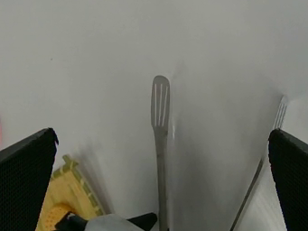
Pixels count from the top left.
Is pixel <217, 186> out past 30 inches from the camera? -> No
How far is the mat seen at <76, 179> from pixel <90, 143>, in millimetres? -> 46
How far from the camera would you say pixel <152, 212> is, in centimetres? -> 39.7
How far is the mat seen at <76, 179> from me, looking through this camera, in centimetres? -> 42.3
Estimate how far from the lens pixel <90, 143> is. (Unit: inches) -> 17.4
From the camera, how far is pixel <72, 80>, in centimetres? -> 46.2
